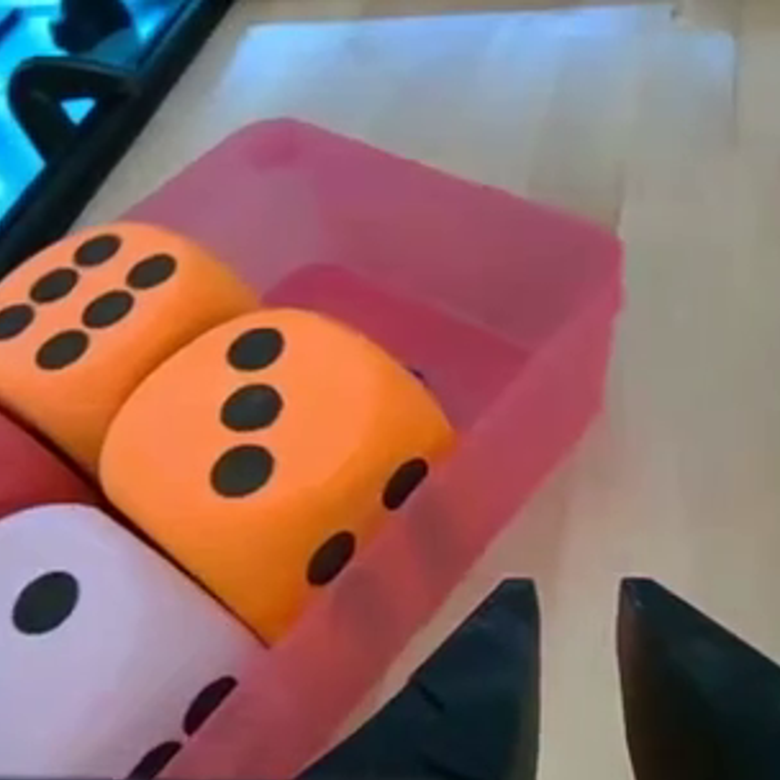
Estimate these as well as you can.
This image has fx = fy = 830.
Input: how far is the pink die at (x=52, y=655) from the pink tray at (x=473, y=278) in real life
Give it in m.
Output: 0.211 metres
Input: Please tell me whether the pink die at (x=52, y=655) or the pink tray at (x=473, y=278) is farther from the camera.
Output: the pink tray
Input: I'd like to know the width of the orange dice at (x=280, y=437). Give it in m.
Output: 0.079 metres
